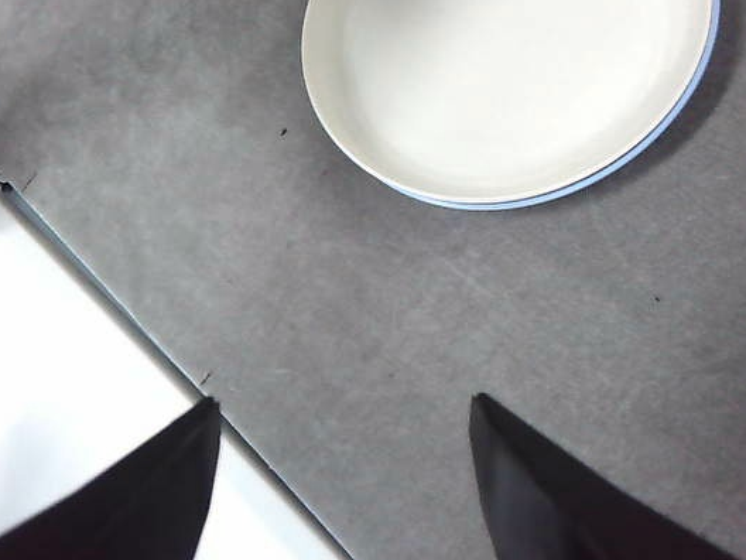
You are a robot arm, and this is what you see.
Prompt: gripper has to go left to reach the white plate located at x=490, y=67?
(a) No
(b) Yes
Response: a

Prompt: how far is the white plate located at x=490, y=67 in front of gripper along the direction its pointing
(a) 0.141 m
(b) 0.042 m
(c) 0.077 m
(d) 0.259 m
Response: d

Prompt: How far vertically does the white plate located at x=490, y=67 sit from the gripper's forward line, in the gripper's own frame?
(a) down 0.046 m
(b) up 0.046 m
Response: b

